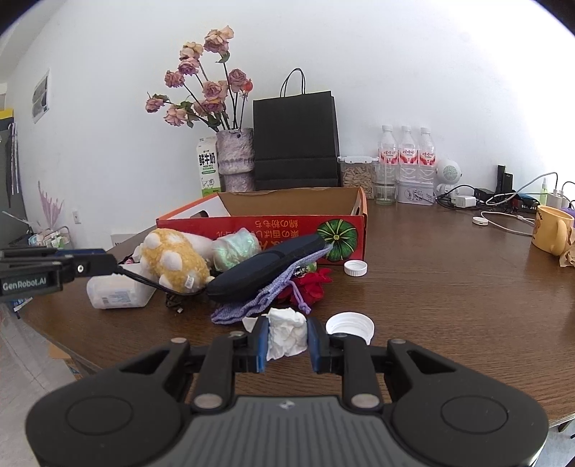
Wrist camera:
Depth reading at the crumpled tissue in cm? Don't guess: give "missing" if it isn't shown.
~13 cm
Locate the red cardboard box and estimate the distance from the camera (cm). Don't guess: give "missing" if it isn't shown.
(288, 225), 35 cm
